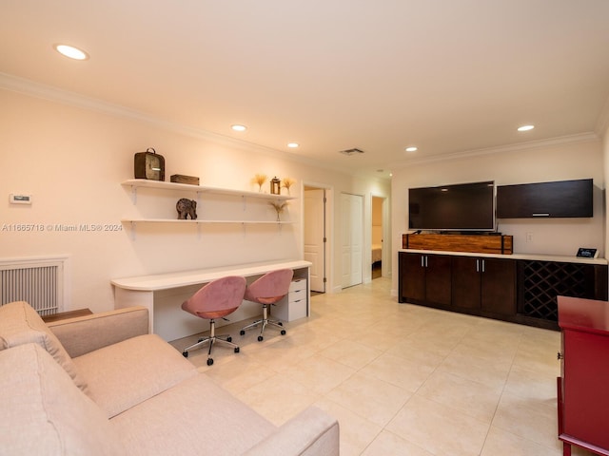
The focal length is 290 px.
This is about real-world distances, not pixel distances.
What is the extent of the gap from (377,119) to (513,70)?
4.10 feet

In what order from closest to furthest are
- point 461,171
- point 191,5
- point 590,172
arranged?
1. point 191,5
2. point 590,172
3. point 461,171

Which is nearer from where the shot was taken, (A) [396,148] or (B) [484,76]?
(B) [484,76]

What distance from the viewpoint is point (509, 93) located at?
260 cm

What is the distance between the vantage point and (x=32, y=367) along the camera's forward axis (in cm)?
92

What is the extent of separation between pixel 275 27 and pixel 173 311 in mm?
2997

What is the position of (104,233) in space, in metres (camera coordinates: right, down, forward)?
(-1.95, 0.05, 2.86)

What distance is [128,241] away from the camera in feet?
9.94

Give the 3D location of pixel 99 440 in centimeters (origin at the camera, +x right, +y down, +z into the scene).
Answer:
(-56, 58, 80)

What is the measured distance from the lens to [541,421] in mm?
2002

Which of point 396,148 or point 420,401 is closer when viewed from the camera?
point 420,401

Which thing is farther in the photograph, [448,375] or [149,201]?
[149,201]

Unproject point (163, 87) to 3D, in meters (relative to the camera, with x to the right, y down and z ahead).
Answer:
(-1.20, -1.19, 2.50)

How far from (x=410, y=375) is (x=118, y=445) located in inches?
91.9

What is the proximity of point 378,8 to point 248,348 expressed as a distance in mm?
3092

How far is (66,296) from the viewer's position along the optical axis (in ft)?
8.57

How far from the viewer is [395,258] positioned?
5.37m

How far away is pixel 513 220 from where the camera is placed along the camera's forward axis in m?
4.26

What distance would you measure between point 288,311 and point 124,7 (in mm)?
3422

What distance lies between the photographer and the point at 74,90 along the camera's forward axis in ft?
8.43

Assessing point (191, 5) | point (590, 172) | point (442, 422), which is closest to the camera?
point (191, 5)

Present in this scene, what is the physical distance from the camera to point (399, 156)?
4.85m

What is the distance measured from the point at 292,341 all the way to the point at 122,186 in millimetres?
2442
